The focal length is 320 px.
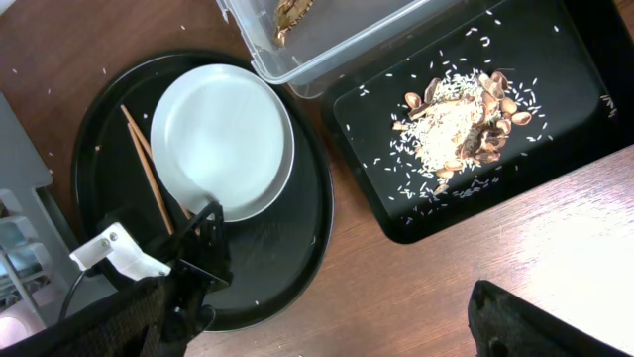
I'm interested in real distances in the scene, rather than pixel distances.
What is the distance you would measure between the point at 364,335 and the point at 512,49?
14.52 inches

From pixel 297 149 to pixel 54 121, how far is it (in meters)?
0.360

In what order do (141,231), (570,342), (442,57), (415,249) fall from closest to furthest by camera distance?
(570,342) → (141,231) → (442,57) → (415,249)

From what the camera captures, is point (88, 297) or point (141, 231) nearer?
point (141, 231)

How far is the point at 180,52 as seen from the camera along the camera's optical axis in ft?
1.254

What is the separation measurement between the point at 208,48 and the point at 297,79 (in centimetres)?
13.6

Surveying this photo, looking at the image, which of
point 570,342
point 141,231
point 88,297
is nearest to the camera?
point 570,342

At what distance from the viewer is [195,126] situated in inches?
16.00

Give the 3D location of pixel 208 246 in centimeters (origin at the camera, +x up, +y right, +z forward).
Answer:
(-7.5, -11.5, 35.0)

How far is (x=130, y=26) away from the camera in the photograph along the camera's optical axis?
16.22 inches

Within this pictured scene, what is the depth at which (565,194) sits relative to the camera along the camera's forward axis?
33.8cm

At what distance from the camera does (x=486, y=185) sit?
35.0 cm

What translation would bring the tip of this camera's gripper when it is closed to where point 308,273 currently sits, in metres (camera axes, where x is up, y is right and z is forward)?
(-0.082, -0.007, 0.299)

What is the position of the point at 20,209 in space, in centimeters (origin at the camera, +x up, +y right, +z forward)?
(-4.1, -37.7, 40.9)

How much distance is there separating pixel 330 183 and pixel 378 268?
0.396ft

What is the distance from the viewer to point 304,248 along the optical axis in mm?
400

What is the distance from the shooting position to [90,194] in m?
0.449

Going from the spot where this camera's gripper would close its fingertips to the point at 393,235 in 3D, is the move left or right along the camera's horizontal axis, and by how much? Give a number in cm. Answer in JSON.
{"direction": "right", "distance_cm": 9.0}

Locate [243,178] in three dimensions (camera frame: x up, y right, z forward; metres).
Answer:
(-0.002, -0.089, 0.403)

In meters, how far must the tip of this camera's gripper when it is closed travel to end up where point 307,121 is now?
0.285

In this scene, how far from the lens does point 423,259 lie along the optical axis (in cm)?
37.7

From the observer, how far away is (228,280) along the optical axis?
1.082ft

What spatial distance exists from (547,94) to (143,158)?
482 mm

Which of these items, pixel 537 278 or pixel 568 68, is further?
pixel 537 278

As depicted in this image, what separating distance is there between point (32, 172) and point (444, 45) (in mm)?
557

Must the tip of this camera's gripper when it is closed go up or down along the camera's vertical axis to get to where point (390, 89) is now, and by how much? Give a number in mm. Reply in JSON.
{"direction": "up", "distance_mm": 132}
